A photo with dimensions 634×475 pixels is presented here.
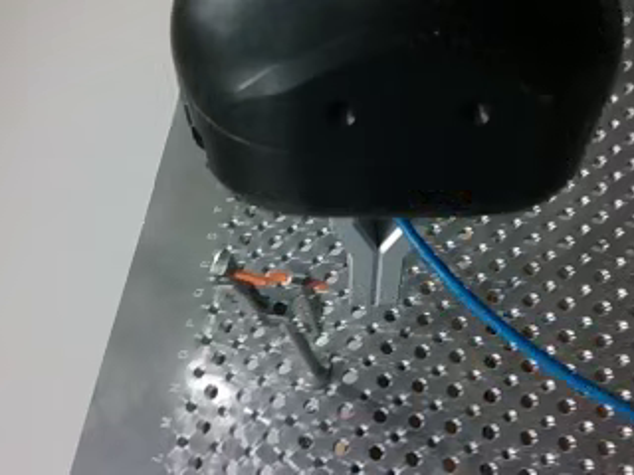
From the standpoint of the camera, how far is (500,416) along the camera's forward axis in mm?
329

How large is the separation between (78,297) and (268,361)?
132mm

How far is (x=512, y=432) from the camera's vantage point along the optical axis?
325mm

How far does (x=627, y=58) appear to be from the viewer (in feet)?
1.373

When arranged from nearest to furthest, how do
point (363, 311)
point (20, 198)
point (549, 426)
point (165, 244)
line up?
point (549, 426), point (363, 311), point (165, 244), point (20, 198)

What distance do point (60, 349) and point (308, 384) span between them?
15.7cm

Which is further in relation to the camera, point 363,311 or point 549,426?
point 363,311

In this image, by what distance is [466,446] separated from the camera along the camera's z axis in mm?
327

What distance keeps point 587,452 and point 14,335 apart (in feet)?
1.130

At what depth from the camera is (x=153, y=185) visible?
16.45 inches

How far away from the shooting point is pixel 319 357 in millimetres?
355

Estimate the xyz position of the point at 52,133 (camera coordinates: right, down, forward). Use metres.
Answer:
(-0.193, -0.076, 0.447)

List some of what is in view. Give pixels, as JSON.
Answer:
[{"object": "blue cable", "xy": [535, 351]}, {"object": "orange clip", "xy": [268, 280]}]

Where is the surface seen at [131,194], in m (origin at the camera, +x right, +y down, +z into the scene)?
(-0.127, -0.029, 0.417)

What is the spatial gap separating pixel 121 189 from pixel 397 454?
253mm

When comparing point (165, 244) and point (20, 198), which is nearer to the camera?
point (165, 244)

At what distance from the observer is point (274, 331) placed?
365 millimetres

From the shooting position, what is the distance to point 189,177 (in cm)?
41.7
